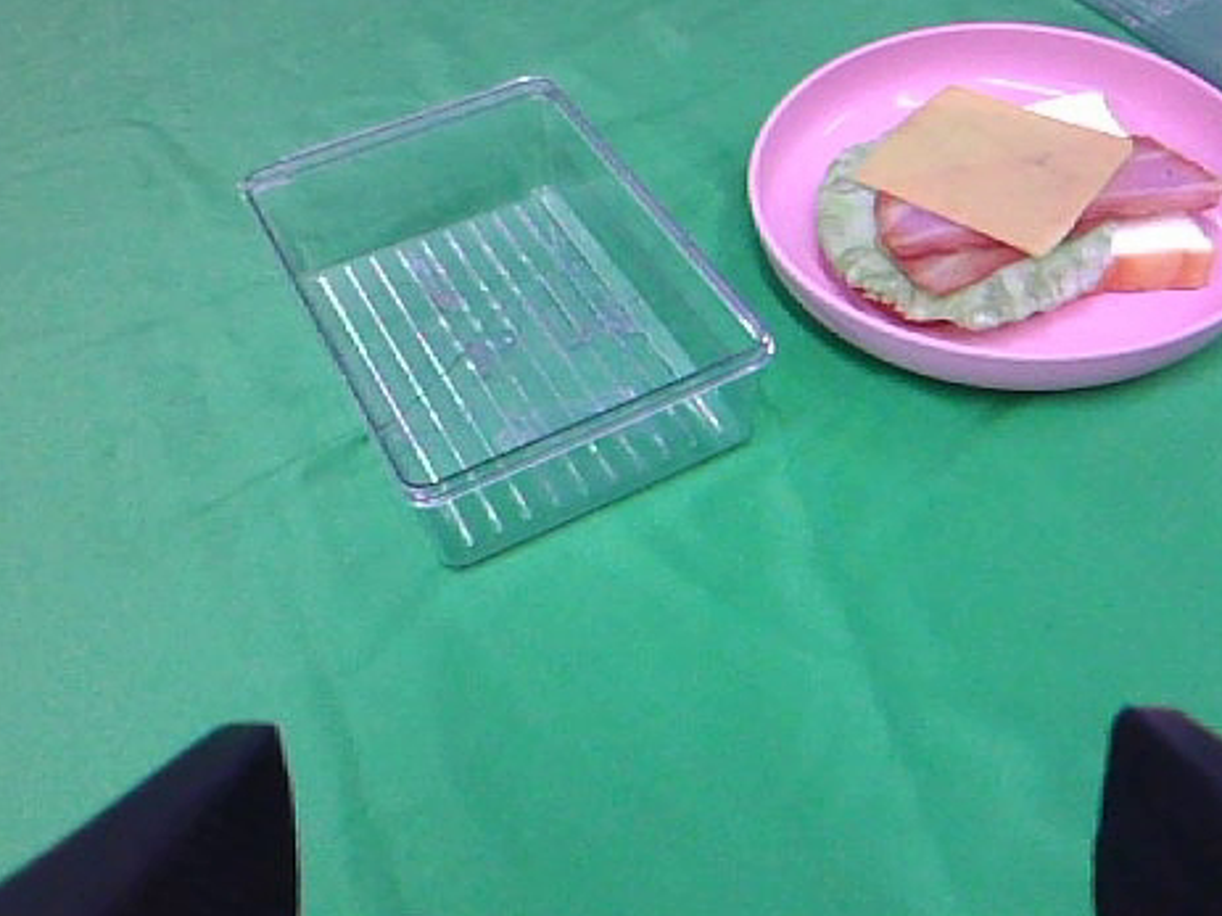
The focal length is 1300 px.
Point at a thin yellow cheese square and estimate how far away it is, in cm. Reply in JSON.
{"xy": [975, 159], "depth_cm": 49.7}
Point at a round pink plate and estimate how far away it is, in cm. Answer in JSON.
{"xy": [1099, 339], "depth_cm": 49.1}
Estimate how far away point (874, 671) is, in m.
0.406
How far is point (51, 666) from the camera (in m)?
0.420
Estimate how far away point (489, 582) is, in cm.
43.4
